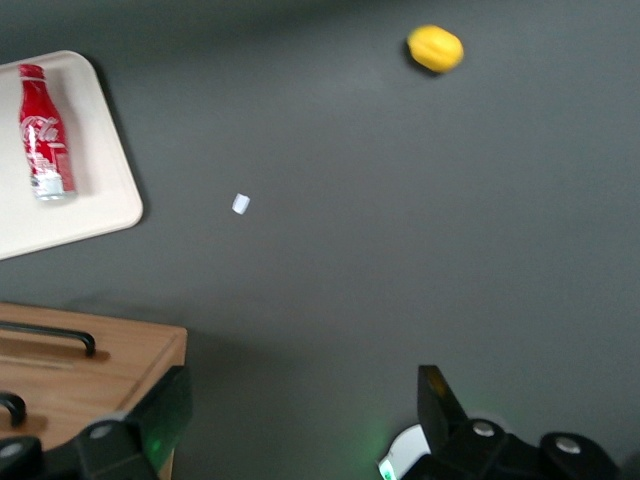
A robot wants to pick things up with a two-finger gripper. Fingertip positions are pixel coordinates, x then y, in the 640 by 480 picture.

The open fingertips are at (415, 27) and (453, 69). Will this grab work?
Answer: Yes

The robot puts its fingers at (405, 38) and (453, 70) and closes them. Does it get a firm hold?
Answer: Yes

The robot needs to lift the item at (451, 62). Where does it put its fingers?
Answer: [[409, 32], [455, 67]]

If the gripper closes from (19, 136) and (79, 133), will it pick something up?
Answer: Yes

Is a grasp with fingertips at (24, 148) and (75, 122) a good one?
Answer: Yes

